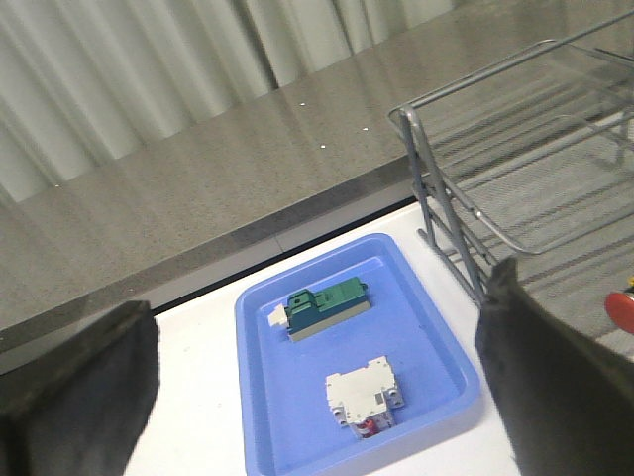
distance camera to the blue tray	57.7 cm
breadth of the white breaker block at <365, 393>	7.2 cm
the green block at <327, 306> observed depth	63.0 cm
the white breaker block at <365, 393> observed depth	50.3 cm
